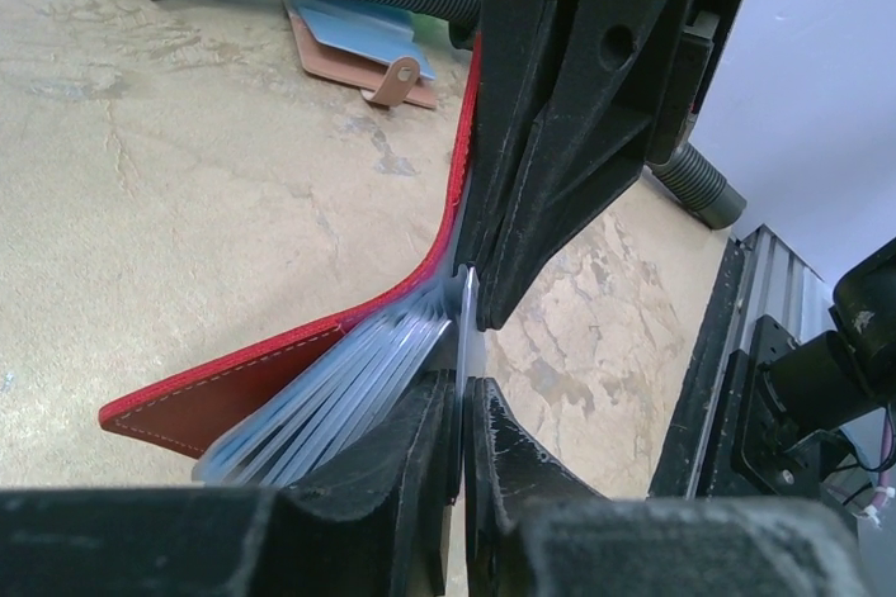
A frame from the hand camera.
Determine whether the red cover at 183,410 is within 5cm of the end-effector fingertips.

No

